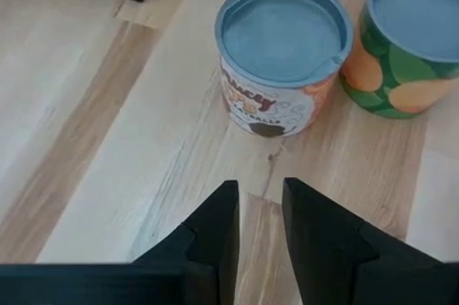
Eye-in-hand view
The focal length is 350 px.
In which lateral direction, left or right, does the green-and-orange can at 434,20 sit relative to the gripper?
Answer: I'd say right.
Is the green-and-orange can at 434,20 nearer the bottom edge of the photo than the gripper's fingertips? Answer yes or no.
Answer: No.
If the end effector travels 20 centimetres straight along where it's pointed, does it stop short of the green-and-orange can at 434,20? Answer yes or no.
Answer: No
